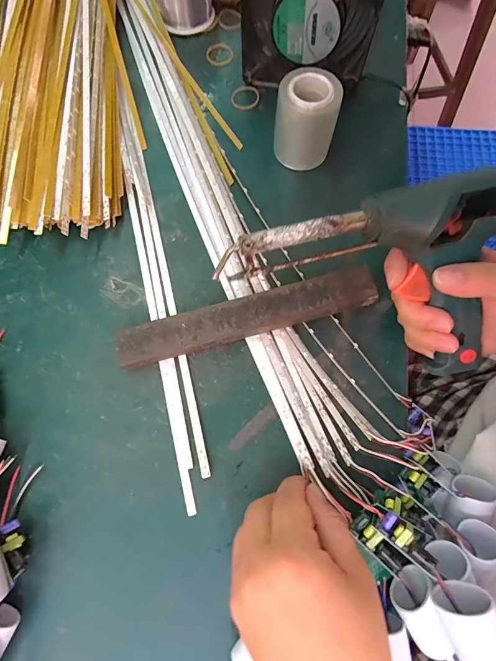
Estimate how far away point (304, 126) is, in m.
0.30
